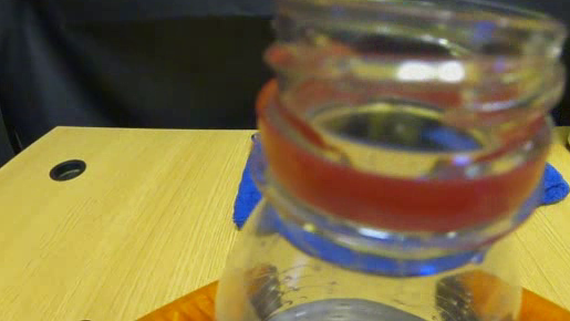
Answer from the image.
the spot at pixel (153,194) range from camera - 37 cm
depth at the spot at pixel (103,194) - 37 cm
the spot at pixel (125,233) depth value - 31 cm
